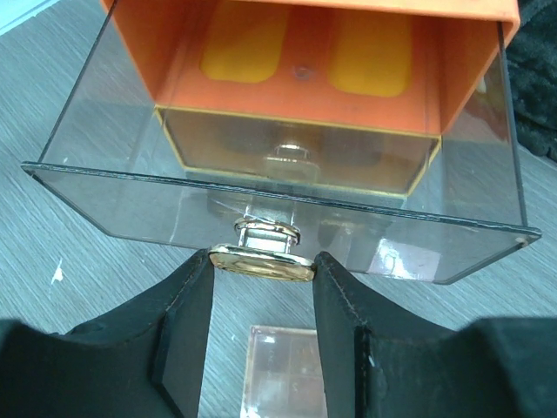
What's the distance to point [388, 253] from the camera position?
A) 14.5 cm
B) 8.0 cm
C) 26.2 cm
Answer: A)
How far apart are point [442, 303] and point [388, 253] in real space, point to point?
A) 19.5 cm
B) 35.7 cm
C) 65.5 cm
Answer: A)
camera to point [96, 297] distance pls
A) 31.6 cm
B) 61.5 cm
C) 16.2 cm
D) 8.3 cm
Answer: A)
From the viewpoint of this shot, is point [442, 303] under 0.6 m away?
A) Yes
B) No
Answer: A)
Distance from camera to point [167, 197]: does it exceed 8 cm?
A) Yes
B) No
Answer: A)
